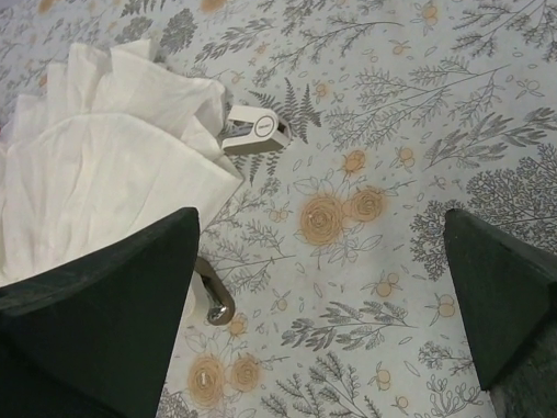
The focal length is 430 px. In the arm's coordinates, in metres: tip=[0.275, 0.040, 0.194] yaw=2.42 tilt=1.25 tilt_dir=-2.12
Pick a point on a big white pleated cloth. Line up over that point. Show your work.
Big white pleated cloth: at (95, 158)
Spot straight below the gripper: (442, 268)
Gap right in the picture ≈ -0.351 m
Gap up in the picture ≈ 0.127 m
Picture right, in the arm's axes = (cos(yaw), sin(yaw)) = (cos(2.42), sin(2.42)) = (-0.751, 0.661)
Picture up, in the arm's axes = (-sin(yaw), cos(yaw)) = (-0.661, -0.751)
Move = gap right × picture right + gap up × picture up = -0.351 × (-0.751, 0.661) + 0.127 × (-0.661, -0.751) = (0.180, -0.327) m
New position = tip + move = (0.275, 0.040) + (0.180, -0.327) = (0.455, -0.287) m
Length of the move = √(0.180² + (-0.327)²) = 0.373 m
Already lined up (within 0.02 m)? 0.373 ≥ 0.02, so no
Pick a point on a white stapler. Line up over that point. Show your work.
White stapler: at (259, 132)
Spot straight below the gripper: (442, 268)
Gap right in the picture ≈ -0.142 m
Gap up in the picture ≈ 0.121 m
Picture right, in the arm's axes = (cos(yaw), sin(yaw)) = (cos(2.42), sin(2.42)) = (-0.751, 0.661)
Picture up, in the arm's axes = (-sin(yaw), cos(yaw)) = (-0.661, -0.751)
Move = gap right × picture right + gap up × picture up = -0.142 × (-0.751, 0.661) + 0.121 × (-0.661, -0.751) = (0.027, -0.185) m
New position = tip + move = (0.275, 0.040) + (0.027, -0.185) = (0.302, -0.145) m
Length of the move = √(0.027² + (-0.185)²) = 0.187 m
Already lined up (within 0.02 m)? 0.187 ≥ 0.02, so no
